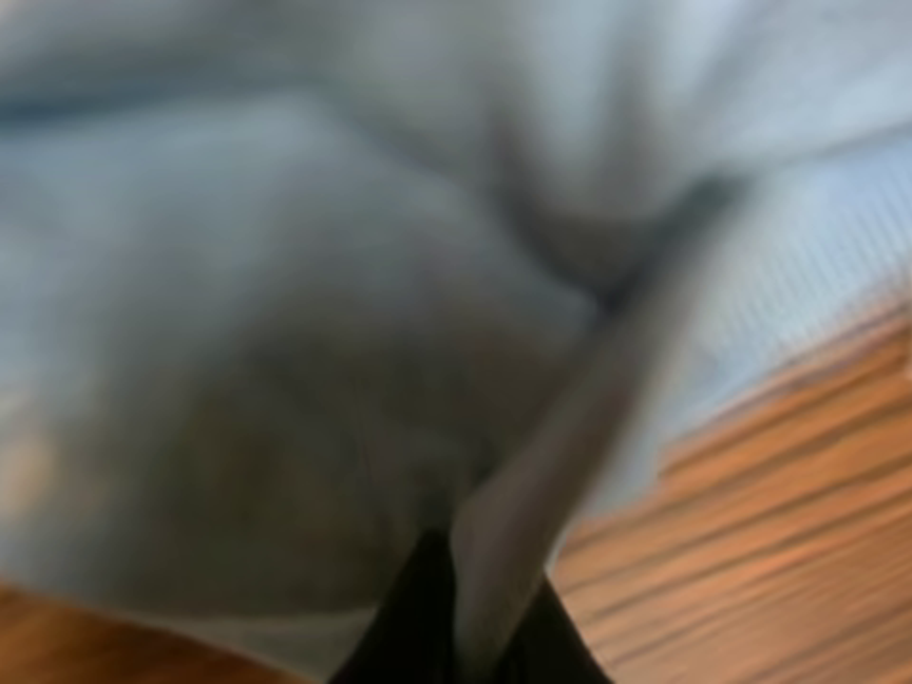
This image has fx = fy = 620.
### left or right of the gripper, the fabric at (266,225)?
left

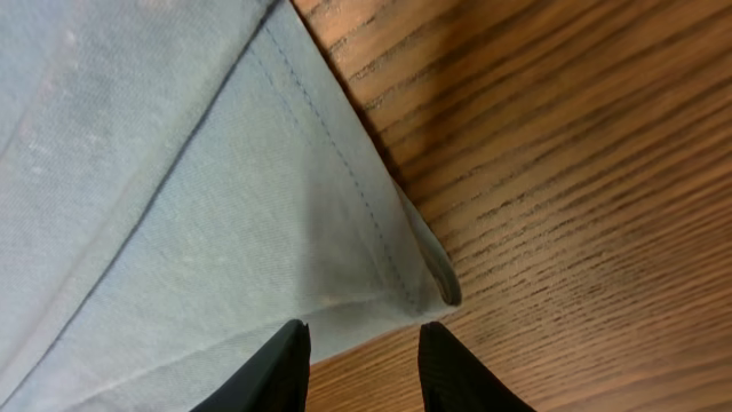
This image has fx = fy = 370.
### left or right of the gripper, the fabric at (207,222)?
left

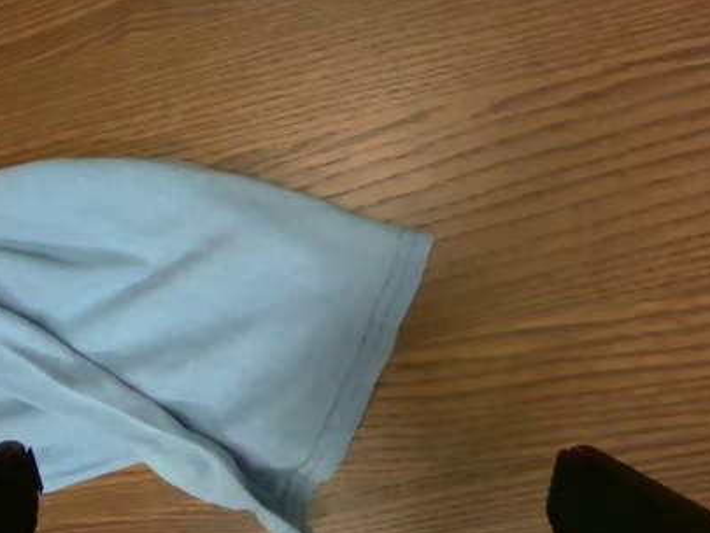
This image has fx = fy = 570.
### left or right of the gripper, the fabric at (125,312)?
left

